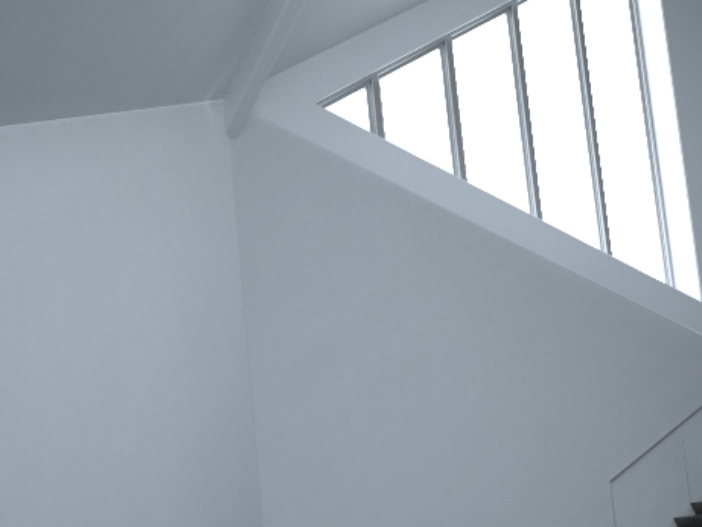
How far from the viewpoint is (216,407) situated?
549 inches

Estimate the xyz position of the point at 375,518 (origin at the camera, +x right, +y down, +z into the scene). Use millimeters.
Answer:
(284, 2936, 15590)

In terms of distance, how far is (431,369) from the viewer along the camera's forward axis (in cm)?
1647

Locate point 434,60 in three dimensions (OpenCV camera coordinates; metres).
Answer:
(1.14, -2.75, 18.29)

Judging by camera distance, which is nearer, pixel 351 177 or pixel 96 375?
pixel 96 375

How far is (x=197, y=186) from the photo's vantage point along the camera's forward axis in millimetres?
14283

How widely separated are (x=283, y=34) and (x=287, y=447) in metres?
4.51

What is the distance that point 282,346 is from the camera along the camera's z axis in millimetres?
15383

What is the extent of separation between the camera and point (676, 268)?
19.8 metres

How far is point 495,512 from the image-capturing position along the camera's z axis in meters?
16.6

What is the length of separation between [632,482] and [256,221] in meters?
6.40

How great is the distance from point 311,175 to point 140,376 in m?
4.60

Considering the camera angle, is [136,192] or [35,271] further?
[136,192]

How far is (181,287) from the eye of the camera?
530 inches

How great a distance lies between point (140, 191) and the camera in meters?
12.8

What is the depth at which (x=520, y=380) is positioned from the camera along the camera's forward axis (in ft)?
56.4

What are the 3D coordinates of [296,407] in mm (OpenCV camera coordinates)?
(-604, 1615, 15317)

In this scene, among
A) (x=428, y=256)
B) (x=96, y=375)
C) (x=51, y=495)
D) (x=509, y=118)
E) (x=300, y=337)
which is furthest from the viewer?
(x=509, y=118)

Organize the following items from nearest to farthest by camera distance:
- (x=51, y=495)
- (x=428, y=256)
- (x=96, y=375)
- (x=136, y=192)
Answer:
(x=51, y=495)
(x=96, y=375)
(x=136, y=192)
(x=428, y=256)

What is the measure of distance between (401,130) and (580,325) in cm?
355

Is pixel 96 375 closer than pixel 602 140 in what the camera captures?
Yes

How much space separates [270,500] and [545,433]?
13.6 feet

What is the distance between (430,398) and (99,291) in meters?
5.83
